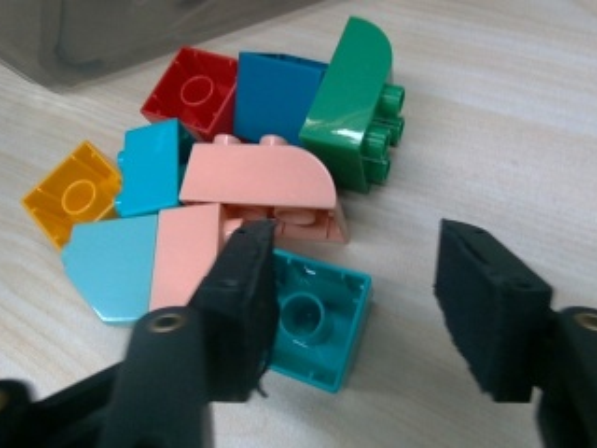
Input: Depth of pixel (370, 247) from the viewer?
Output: 0.137 m.
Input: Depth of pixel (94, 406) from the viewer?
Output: 0.063 m.
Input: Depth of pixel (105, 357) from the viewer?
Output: 0.146 m.
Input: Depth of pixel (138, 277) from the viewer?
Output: 0.117 m.
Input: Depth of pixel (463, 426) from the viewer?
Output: 0.113 m.
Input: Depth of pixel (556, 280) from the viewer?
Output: 0.120 m.
